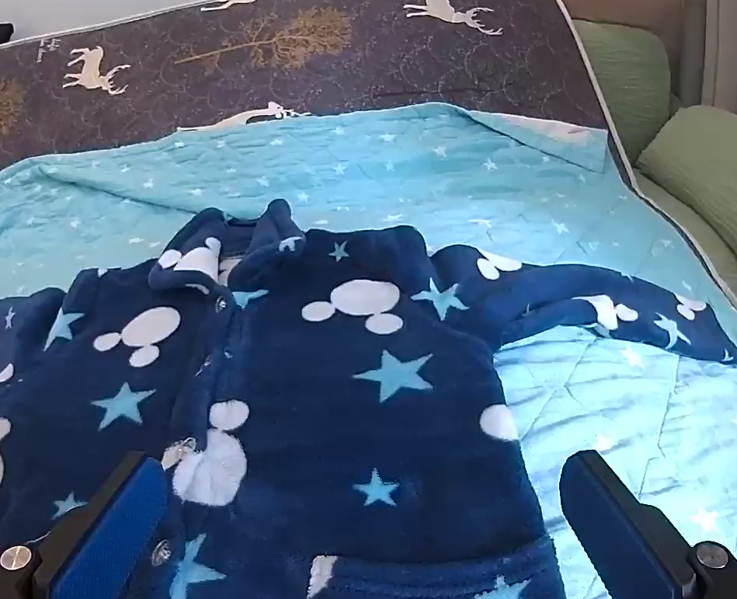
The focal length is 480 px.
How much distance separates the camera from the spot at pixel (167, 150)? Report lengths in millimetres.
880 mm
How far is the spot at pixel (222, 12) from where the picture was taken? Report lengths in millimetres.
1075 mm
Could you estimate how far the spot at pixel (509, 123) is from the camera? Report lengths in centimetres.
90.8 cm
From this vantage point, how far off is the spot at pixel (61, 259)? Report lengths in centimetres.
70.6 cm
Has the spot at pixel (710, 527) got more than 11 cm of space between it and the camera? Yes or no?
yes
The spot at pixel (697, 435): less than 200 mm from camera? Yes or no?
no
